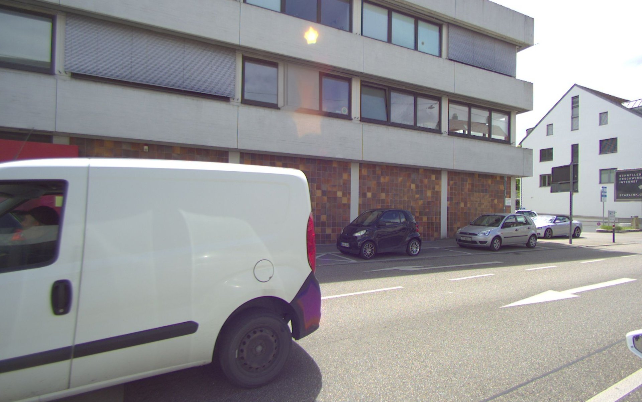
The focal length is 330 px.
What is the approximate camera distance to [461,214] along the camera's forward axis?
17383 mm

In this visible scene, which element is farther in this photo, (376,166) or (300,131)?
(376,166)

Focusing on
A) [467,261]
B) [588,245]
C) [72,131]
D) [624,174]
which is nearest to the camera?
[467,261]

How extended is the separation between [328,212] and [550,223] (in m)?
21.3

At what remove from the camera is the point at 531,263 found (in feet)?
30.4

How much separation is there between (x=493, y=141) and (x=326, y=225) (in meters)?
17.4

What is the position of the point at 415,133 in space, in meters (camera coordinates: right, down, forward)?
(4.27, -3.12, 15.30)

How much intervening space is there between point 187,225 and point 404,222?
31.0 ft

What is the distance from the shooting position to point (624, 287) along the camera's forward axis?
6.28m

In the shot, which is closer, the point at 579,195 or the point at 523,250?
the point at 523,250

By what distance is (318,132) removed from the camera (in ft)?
43.4

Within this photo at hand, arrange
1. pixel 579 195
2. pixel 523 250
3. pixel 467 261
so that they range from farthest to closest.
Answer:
pixel 579 195 → pixel 523 250 → pixel 467 261

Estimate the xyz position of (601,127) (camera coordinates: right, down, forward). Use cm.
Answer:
(3153, -822, 3730)

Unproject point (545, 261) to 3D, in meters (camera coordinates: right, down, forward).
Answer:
(6.48, 1.63, 9.59)

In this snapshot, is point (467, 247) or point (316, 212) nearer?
point (316, 212)

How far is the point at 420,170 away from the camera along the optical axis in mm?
16226

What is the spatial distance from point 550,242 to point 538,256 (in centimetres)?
586

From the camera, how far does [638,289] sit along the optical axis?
244 inches

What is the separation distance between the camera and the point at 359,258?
990 centimetres

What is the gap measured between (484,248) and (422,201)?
4087 mm

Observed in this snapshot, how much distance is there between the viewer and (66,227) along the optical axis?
3.32 meters

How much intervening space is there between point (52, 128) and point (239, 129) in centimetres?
541

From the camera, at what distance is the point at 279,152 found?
13131 mm
